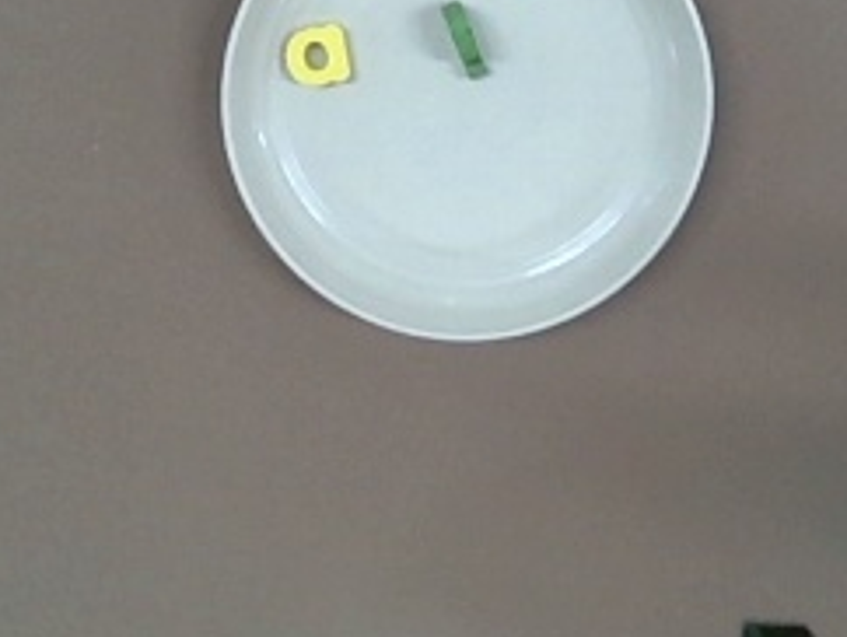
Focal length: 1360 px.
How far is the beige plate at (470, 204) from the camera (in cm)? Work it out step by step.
Physical span ≈ 19.9 cm
Edge pixels: (222, 99), (712, 99)
Span in the image = 712 - 222 = 490 px
Distance = focal length * physical span / span in the image = 1360 * 19.9 / 490 = 55.2 cm
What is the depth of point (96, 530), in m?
0.620
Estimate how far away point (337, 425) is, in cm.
60.5
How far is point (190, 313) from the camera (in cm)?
59.6
